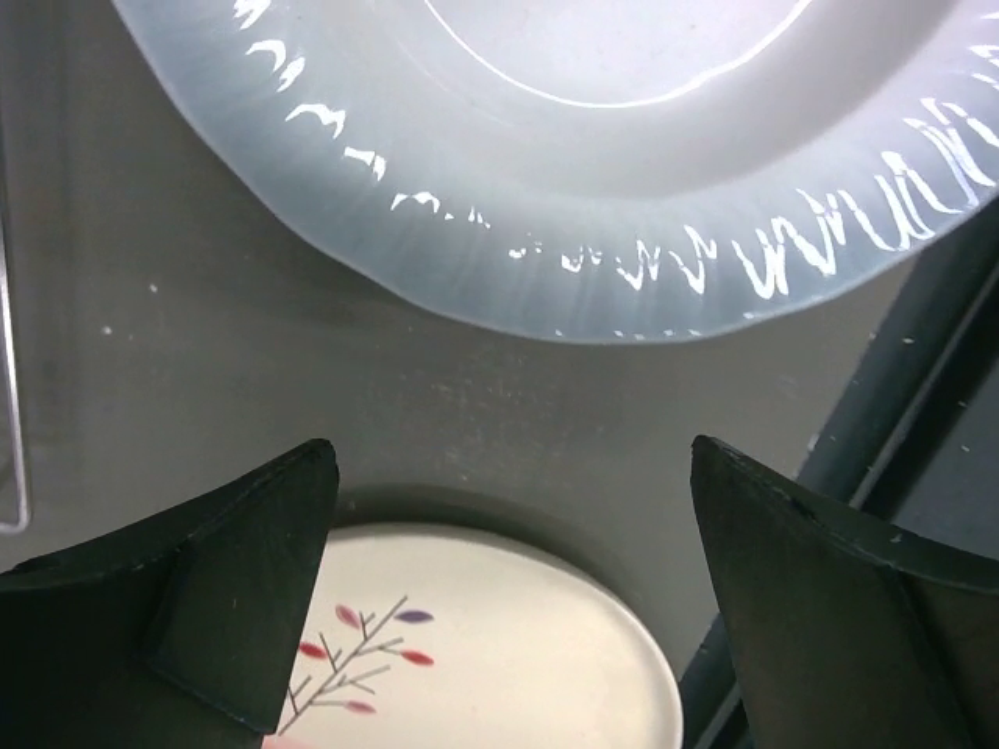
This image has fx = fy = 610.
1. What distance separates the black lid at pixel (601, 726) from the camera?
black lid not found
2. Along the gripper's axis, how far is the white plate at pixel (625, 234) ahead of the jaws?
33 mm
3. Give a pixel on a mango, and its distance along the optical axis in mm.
no mango in view
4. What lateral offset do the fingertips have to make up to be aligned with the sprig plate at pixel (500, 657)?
4 mm left
